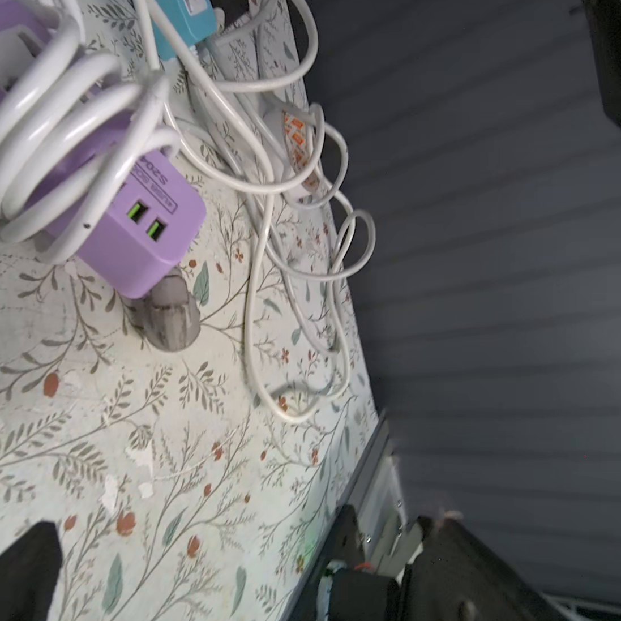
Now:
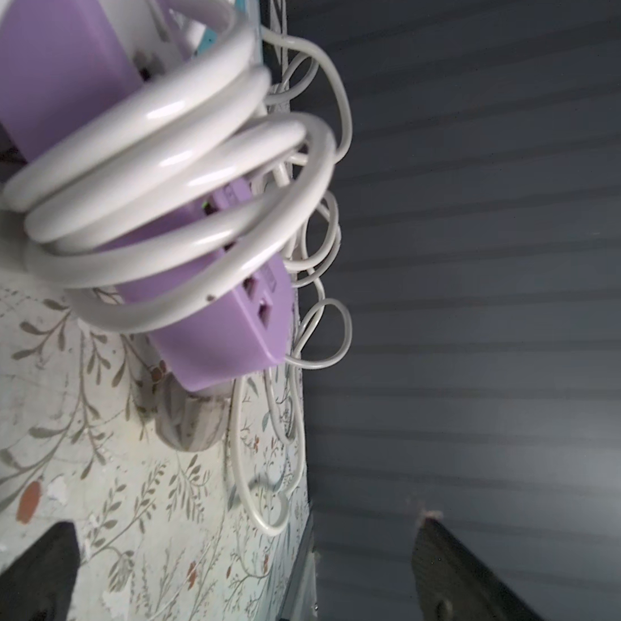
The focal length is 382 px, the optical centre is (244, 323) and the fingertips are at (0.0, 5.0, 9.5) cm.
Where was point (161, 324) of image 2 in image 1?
[70, 253]
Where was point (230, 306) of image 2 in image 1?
[117, 230]
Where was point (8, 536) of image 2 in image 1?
[40, 404]
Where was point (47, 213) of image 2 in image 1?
out of view
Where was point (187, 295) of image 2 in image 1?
[74, 227]
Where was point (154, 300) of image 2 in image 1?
[60, 236]
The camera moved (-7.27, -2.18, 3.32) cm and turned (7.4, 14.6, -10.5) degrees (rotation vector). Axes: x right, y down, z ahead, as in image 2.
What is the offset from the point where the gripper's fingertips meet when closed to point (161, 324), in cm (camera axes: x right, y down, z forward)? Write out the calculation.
Same point in image 1: (70, 253)
Lens distortion: small
Without the rotation = (70, 253) rotated by (-7.4, -14.6, 10.5) degrees = (-45, 252)
Disparity in x = -45 - 161 = -206 px
Pixels from centre = -45 - 244 = -289 px
Depth = (focal length × move right - pixels from centre × move ahead) / disparity = (382 × (-7.27) - (-289) × 3.32) / (-206) = (-2777.14 - (-959.48)) / (-206) = -1817.66 / (-206) = 8.8 cm
Right of the camera = (x - centre x) × depth / focal length = (161 - 244) × 8.8 / 382 = -1.9 cm
Down from the camera = (y - centre y) × depth / focal length = (324 - 323) × 8.8 / 382 = 0.0 cm
Offset = (right, down, depth) - fingertips = (-1.9, 0.0, 8.8) - (0.0, 5.0, 9.5) = (-1.9, -5.0, -0.7) cm
Between the fingers? no
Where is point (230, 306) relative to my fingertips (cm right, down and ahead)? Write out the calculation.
Same point in image 1: (117, 230)
Lens distortion: small
Without the rotation = (117, 230) rotated by (-7.4, -14.6, 10.5) degrees = (20, 240)
Disparity in x = 20 - 230 = -210 px
Pixels from centre = 20 - 244 = -224 px
Depth = (focal length × move right - pixels from centre × move ahead) / disparity = (382 × (-7.27) - (-224) × 3.32) / (-210) = (-2777.14 - (-743.68)) / (-210) = -2033.46 / (-210) = 9.7 cm
Right of the camera = (x - centre x) × depth / focal length = (230 - 244) × 9.7 / 382 = -0.4 cm
Down from the camera = (y - centre y) × depth / focal length = (306 - 323) × 9.7 / 382 = -0.4 cm
Offset = (right, down, depth) - fingertips = (-0.4, -0.4, 9.7) - (0.0, 5.0, 9.5) = (-0.4, -5.4, 0.2) cm
Between the fingers? no
